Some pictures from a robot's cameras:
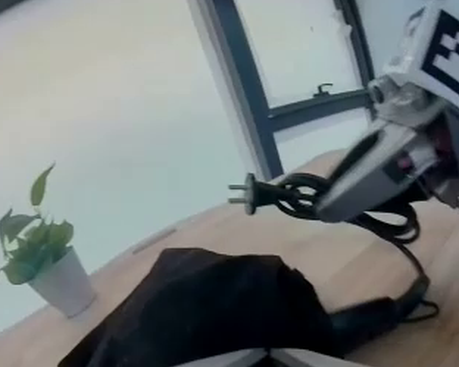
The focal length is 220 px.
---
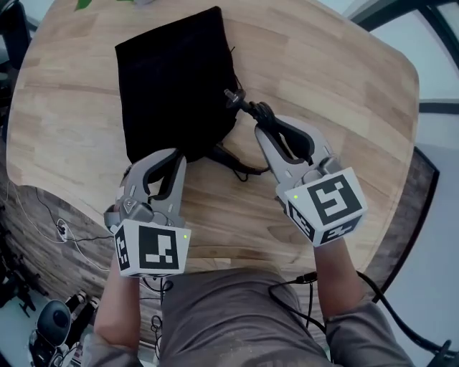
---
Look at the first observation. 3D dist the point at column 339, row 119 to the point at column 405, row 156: 122 cm
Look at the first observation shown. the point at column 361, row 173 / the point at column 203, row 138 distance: 84 cm
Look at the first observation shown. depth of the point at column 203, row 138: 94 cm
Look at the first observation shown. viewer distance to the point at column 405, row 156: 13 cm
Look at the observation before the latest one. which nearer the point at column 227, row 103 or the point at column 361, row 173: the point at column 361, row 173
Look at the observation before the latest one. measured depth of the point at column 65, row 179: 75 cm
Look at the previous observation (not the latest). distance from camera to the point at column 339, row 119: 118 cm
